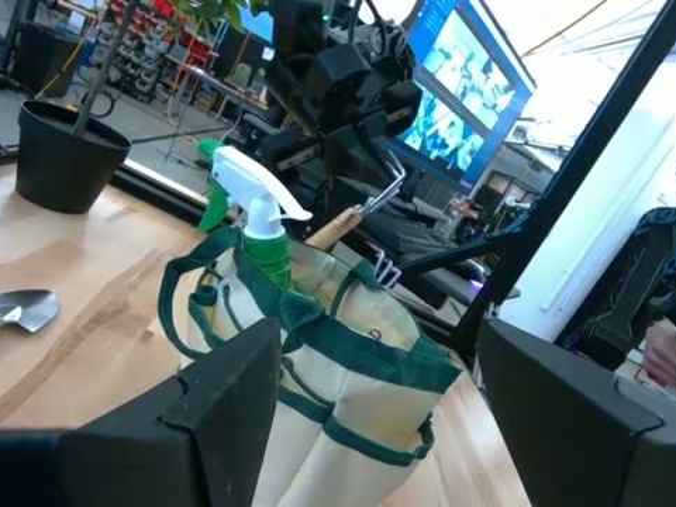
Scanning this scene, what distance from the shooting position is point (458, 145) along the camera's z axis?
1280mm

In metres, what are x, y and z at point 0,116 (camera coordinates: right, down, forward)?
(-2.039, -0.830, 2.748)

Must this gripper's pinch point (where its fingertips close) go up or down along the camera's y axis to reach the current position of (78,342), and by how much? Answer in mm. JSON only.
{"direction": "down", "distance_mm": 47}

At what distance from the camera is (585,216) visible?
364.4 centimetres

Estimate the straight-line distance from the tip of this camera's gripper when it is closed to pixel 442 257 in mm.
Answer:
663

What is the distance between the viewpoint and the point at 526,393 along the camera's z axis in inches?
3.32

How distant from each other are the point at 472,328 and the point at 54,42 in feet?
12.17

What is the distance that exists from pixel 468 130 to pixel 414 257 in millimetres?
564

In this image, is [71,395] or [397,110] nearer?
[71,395]

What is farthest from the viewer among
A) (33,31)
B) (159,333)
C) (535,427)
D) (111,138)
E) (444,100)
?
(33,31)

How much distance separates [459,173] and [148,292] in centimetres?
108.6

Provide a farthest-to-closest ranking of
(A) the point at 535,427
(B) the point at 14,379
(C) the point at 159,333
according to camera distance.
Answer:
(C) the point at 159,333, (B) the point at 14,379, (A) the point at 535,427

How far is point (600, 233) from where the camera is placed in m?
3.54

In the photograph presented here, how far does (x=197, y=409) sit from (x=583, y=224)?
410.1 cm

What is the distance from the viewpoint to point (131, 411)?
62mm

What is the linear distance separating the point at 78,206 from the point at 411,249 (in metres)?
0.59

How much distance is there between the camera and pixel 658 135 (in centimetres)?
341.0

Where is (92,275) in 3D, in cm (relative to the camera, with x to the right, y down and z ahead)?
(-23.3, 2.1, 43.2)

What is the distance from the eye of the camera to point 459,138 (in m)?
1.27

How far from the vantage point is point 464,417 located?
20.51 inches

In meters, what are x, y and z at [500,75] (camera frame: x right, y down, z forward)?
(0.448, -0.490, 1.249)

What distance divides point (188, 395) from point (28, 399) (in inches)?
10.92

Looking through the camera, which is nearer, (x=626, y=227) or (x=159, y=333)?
(x=159, y=333)

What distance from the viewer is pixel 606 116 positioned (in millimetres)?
650

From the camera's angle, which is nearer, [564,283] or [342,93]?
[342,93]

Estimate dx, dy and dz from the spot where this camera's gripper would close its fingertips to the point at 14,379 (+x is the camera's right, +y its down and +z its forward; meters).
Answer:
(-0.213, 0.059, 0.174)

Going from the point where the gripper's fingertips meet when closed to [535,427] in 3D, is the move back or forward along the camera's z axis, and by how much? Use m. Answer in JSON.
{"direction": "back", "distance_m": 0.028}
